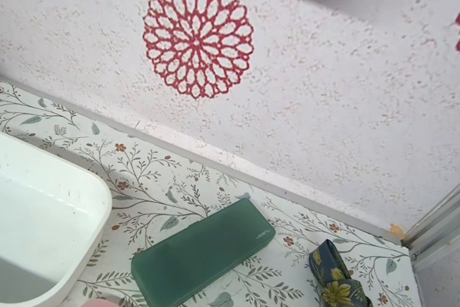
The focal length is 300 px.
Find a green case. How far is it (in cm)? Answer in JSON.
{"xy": [181, 264], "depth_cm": 37.2}
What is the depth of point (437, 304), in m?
0.467
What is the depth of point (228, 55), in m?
0.450
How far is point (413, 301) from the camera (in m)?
0.429
